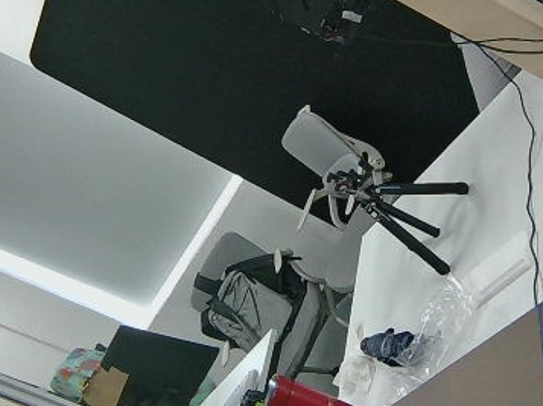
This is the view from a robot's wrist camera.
Q1. What's the range from the camera to point x=367, y=242? (Unit: feet) A rough figure will do. Digits only.
A1. 6

Q2. What's the range from the camera to point x=470, y=227? (Unit: feet) A rough figure will do. Digits only.
A2. 4

Q3. What's the range from the camera to point x=352, y=181? (Unit: feet) A rough figure will do. Digits only.
A3. 5

Q4. What's the range from the camera to point x=271, y=57? (Unit: feet) A rough figure will do. Digits only.
A4. 9

Q5. What's the range from the camera to point x=507, y=181? (Unit: feet) A rough figure will do. Digits only.
A5. 4

